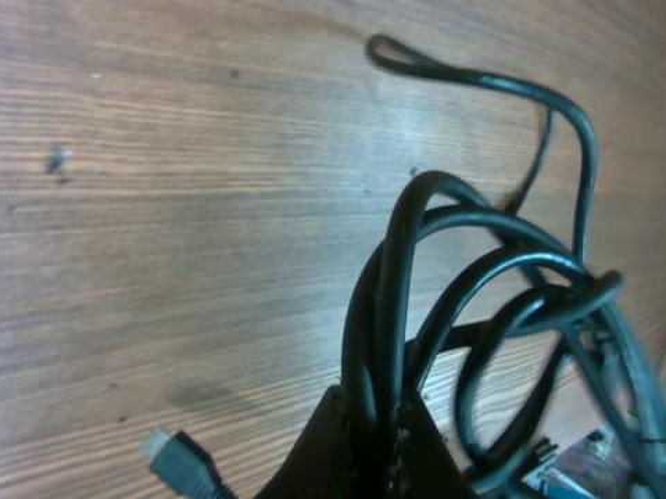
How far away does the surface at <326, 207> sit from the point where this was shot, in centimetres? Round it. about 27 centimetres
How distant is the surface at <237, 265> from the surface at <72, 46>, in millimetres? about 123 millimetres
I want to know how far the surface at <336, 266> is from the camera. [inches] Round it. about 11 inches
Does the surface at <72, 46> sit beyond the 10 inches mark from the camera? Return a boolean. false
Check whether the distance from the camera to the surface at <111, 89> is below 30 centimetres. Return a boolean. true
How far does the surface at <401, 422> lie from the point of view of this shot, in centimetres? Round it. about 8 centimetres
